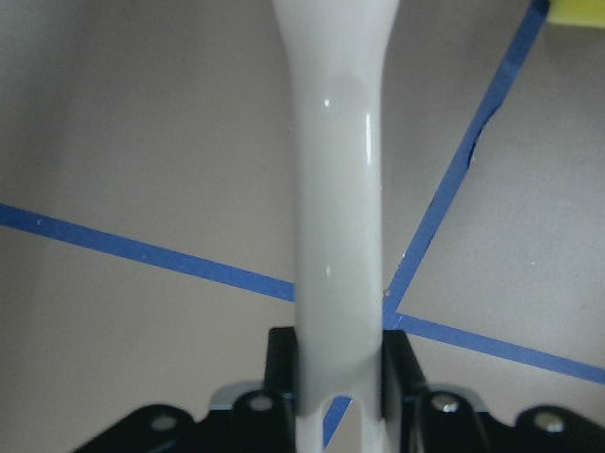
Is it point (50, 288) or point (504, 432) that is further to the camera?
point (50, 288)

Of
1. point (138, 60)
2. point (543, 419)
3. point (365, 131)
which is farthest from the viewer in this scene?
point (138, 60)

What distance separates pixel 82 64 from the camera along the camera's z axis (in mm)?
219

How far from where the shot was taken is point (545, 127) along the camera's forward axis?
0.259 meters

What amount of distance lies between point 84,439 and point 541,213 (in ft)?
0.858

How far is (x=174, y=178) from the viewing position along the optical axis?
241 mm

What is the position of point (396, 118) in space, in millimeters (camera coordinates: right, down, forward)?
(42, -48, 247)

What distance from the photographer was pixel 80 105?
0.224m

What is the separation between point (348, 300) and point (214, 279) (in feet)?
0.427

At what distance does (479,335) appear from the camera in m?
0.298

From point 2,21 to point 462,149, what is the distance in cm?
20.0

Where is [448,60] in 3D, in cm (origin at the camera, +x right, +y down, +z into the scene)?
(6.4, -7.3, 24.1)

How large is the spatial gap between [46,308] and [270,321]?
0.106m

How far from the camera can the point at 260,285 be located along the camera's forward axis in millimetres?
266

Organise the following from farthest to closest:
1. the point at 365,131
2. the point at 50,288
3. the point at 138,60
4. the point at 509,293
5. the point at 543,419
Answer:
the point at 509,293
the point at 50,288
the point at 138,60
the point at 365,131
the point at 543,419

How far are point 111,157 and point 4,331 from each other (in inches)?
3.94

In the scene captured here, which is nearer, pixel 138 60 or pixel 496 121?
pixel 138 60

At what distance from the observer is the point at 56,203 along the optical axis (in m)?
0.237

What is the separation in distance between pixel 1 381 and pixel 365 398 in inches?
8.01

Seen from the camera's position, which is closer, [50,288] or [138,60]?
[138,60]

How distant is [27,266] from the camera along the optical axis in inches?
9.64

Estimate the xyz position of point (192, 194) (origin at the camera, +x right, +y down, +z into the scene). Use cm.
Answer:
(-4.9, -1.4, 24.5)

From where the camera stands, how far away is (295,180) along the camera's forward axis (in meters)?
0.146
